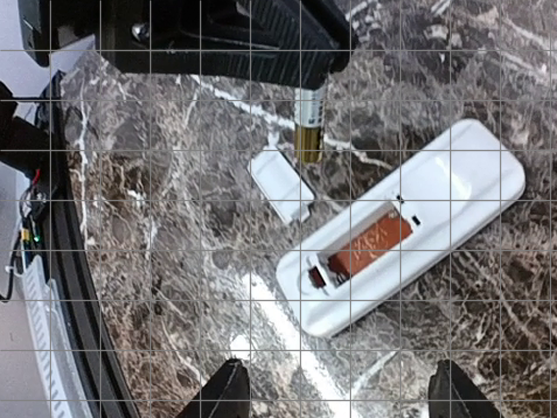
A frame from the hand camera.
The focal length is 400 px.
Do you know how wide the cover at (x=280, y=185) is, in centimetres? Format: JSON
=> {"answer_cm": 2.5}
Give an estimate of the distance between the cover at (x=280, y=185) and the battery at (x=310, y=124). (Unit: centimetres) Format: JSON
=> {"answer_cm": 12.3}
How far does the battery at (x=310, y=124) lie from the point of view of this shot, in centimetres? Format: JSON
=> {"answer_cm": 12.6}
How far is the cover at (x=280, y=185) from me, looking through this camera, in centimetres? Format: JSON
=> {"answer_cm": 24.5}
